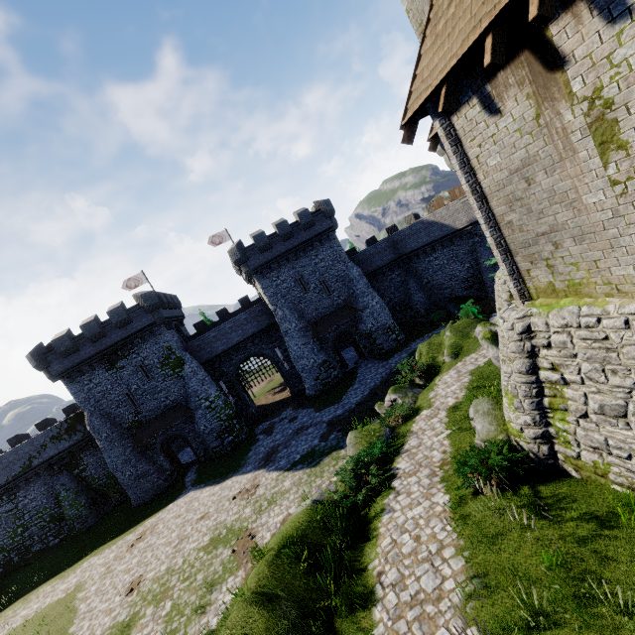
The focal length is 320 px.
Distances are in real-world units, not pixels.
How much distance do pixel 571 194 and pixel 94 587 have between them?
30843 mm

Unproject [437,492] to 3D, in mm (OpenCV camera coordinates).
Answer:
(3807, 5576, 10109)

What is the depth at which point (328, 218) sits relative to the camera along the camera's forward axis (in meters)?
33.2

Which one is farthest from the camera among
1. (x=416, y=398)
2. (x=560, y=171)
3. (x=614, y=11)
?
(x=416, y=398)

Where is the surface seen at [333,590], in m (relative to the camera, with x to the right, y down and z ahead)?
(0.44, 7.43, 8.62)

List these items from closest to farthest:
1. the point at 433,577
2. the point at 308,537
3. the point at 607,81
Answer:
the point at 607,81
the point at 433,577
the point at 308,537

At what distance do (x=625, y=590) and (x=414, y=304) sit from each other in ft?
106

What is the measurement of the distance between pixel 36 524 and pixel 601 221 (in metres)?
47.4

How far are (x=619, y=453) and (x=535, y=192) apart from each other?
6.04 meters

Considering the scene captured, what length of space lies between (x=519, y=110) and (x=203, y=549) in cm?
2353

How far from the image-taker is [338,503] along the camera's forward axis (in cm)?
1189

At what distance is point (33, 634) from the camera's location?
735 inches

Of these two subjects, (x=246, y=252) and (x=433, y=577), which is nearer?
(x=433, y=577)

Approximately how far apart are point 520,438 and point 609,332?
4.29 m

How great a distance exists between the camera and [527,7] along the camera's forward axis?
207 inches

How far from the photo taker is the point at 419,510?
9.71 metres

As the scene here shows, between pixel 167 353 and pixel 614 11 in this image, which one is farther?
pixel 167 353

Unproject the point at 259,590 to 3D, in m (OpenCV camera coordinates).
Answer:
(-1.58, 7.42, 8.62)

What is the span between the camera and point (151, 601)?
53.9ft

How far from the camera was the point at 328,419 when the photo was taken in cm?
2603

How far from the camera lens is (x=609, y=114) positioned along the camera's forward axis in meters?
5.05

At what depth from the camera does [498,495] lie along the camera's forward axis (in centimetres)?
867

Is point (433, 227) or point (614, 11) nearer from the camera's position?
point (614, 11)
